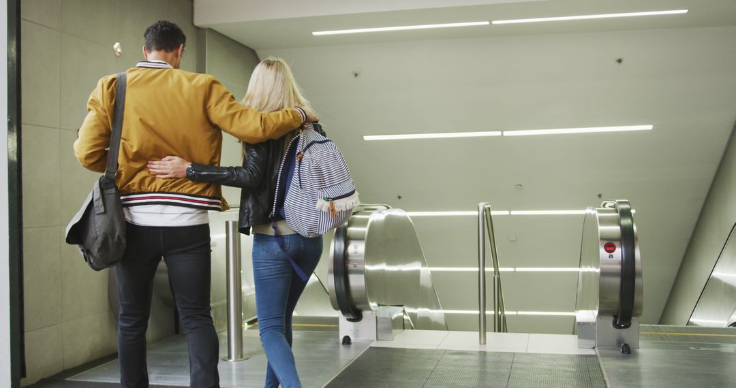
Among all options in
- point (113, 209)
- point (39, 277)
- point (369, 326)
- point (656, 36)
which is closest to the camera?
point (113, 209)

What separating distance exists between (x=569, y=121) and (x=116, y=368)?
556 centimetres

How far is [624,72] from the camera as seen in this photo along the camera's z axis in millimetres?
7027

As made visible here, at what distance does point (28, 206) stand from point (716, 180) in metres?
7.54

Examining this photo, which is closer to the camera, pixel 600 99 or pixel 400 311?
pixel 400 311

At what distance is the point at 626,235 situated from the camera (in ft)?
14.5

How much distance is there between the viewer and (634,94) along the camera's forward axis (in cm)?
723

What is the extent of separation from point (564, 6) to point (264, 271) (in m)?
4.23

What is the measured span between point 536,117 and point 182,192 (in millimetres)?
5863

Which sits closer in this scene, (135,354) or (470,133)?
(135,354)

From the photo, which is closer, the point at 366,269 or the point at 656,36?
the point at 366,269

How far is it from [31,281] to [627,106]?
6.18 m

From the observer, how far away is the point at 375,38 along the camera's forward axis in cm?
675

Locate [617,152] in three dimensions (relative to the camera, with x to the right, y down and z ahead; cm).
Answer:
(301, -50, 789)

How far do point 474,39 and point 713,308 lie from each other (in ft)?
12.6

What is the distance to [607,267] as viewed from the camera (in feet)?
14.5

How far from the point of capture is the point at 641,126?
297 inches

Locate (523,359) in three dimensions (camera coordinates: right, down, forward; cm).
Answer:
(99, 106, 420)

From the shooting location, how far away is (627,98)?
23.9ft

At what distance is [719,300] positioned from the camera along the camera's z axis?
689cm

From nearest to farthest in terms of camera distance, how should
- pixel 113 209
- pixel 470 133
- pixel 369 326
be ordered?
pixel 113 209 < pixel 369 326 < pixel 470 133

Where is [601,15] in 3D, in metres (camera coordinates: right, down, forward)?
(2.15, -1.64, 6.04)

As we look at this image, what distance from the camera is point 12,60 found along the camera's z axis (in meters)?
2.94
